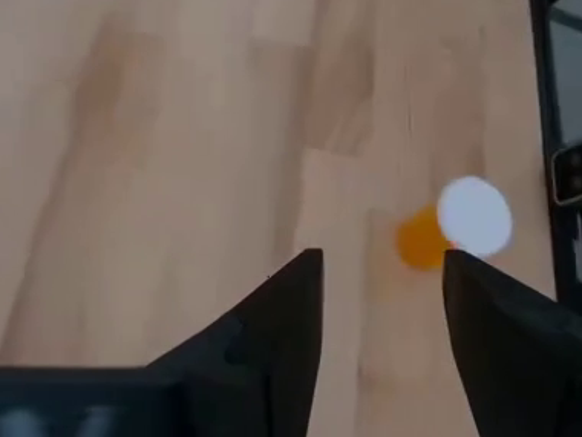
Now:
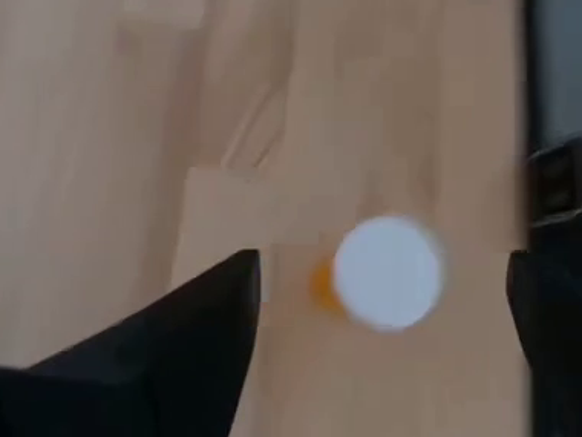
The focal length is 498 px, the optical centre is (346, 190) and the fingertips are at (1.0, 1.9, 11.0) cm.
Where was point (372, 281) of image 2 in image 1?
[465, 221]
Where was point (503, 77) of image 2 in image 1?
[528, 97]
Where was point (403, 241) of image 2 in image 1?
[485, 192]
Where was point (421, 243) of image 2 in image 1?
[497, 193]
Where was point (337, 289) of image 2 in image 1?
[441, 226]
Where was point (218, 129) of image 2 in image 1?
[324, 122]
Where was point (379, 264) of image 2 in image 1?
[469, 209]
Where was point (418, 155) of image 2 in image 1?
[469, 148]
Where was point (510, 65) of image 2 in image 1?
[533, 89]
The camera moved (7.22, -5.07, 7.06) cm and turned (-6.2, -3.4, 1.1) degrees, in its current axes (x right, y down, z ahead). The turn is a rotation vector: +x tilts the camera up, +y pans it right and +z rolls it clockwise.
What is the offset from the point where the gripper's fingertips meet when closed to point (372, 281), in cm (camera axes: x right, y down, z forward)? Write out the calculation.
In image 1: (465, 221)
Lens distortion: small
Without the rotation = (465, 221) rotated by (6.2, 3.4, -1.1) degrees = (497, 164)
Shift in x = 497 − 372 = 125 px
Pixels from centre = 497 − 346 = 151 px
Depth = (focal length × move right − pixels from centre × move ahead) ÷ shift = (498 × 7.22 − 151 × 7.06) ÷ 125 = (3595.56 − 1066.06) ÷ 125 = 2529.5 ÷ 125 = 20.2 cm
Right of the camera = (x − centre x) × depth ÷ focal length = (372 − 346) × 20.2 ÷ 498 = 1.1 cm
Down from the camera = (y − centre y) × depth ÷ focal length = (281 − 190) × 20.2 ÷ 498 = 3.7 cm
Offset = (right, down, depth) − fingertips = (1.1, 3.7, 20.2) − (1.0, 1.9, 11.0) = (0.1, 1.8, 9.2) cm
Is that point where the fingertips would close? no
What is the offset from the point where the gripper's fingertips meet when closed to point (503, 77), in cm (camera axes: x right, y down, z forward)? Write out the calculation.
In image 1: (528, 97)
Lens distortion: small
Without the rotation = (528, 97) rotated by (6.2, 3.4, -1.1) degrees = (565, 33)
Shift in x = 565 − 503 = 62 px
Pixels from centre = 565 − 346 = 219 px
Depth = (focal length × move right − pixels from centre × move ahead) ÷ shift = (498 × 7.22 − 219 × 7.06) ÷ 62 = (3595.56 − 1546.14) ÷ 62 = 2049.42 ÷ 62 = 33.1 cm
Right of the camera = (x − centre x) × depth ÷ focal length = (503 − 346) × 33.1 ÷ 498 = 10.4 cm
Down from the camera = (y − centre y) × depth ÷ focal length = (77 − 190) × 33.1 ÷ 498 = -7.5 cm
Offset = (right, down, depth) − fingertips = (10.4, -7.5, 33.1) − (1.0, 1.9, 11.0) = (9.4, -9.4, 22.1) cm
Is that point where the fingertips would close? no
